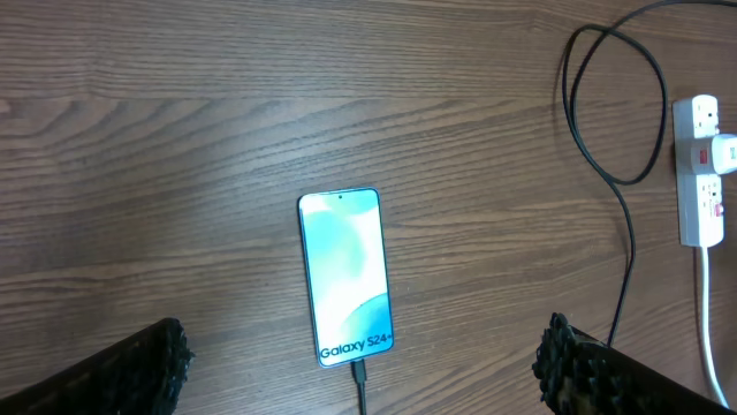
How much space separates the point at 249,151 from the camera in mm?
316

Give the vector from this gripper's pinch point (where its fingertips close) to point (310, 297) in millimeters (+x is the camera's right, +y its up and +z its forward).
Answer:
(-52, -46, 239)

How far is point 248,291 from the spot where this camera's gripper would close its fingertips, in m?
0.250

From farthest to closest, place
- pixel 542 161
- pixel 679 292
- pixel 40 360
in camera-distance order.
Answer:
pixel 679 292, pixel 542 161, pixel 40 360

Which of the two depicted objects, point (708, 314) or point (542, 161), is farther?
point (708, 314)

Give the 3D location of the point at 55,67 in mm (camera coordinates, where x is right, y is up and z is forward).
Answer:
(-227, 102, 268)

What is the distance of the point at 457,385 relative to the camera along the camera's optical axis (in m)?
0.399

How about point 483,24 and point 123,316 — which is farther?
point 483,24

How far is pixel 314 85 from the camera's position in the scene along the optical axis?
0.335 meters

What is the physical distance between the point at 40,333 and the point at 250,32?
0.280m

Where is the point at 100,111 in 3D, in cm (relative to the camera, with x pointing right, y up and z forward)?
(-20.2, 7.3, 27.8)

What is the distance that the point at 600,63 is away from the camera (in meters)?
0.463

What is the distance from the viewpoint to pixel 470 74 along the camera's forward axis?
39.4 cm

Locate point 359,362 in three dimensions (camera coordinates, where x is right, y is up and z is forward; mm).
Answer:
(-9, -146, 353)

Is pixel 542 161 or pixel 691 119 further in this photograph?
pixel 691 119

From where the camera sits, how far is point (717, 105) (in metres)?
0.553

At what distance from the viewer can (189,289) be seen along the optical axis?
0.995 ft

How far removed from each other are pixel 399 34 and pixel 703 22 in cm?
49.2

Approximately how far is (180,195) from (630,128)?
1.761 feet

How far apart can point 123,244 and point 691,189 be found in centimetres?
67.0

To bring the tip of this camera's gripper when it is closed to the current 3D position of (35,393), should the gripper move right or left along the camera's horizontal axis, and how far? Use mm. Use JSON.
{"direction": "left", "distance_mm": 52}

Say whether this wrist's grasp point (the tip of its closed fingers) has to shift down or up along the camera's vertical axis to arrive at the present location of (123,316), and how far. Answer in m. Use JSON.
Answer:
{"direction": "down", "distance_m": 0.050}

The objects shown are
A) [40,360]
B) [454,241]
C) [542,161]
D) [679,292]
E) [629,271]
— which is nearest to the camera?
[40,360]

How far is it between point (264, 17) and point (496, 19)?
0.816ft

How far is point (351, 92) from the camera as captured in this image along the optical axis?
34.8 centimetres

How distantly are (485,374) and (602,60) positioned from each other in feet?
1.335

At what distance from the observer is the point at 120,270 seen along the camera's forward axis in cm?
28.5
